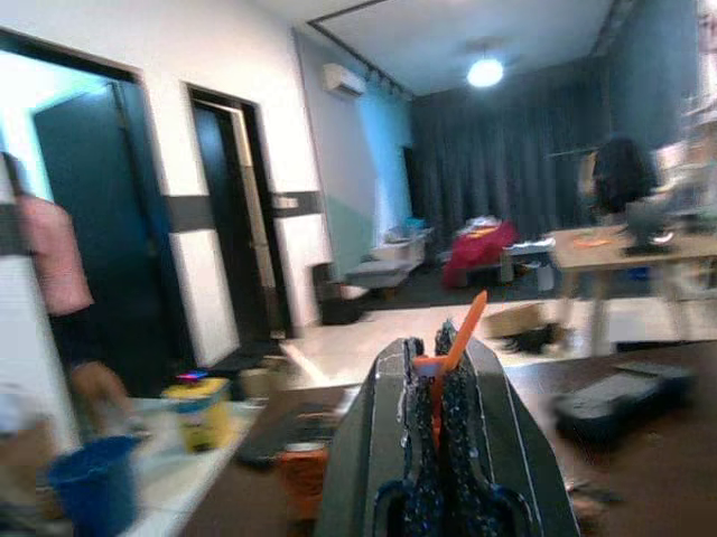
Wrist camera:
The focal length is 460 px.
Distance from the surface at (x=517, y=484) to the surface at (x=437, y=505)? 1.2 centimeters.
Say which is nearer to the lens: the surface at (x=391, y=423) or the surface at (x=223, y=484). The surface at (x=391, y=423).
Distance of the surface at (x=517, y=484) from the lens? 6.5 centimeters.
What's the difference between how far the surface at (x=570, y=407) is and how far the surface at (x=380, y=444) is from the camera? 50.0 centimeters.
